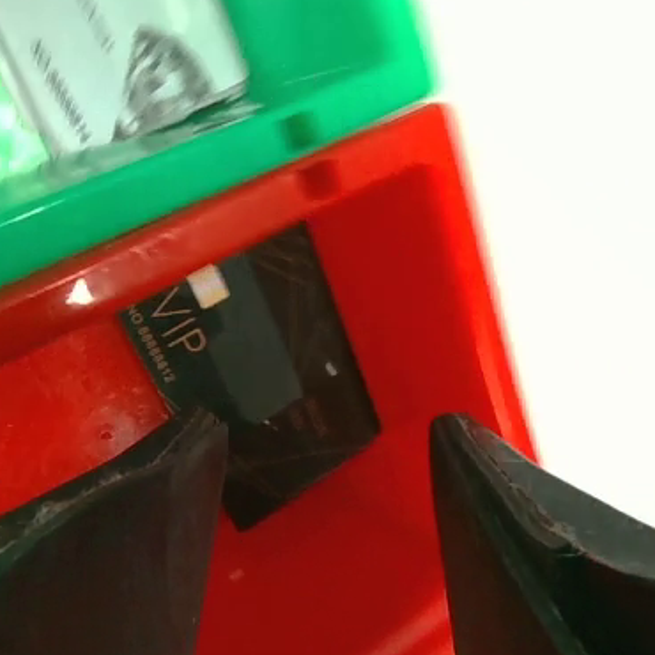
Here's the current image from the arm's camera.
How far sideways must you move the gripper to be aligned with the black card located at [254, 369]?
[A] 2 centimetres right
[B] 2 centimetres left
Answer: [B] 2 centimetres left
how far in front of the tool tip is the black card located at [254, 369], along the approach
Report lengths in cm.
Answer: 5 centimetres.
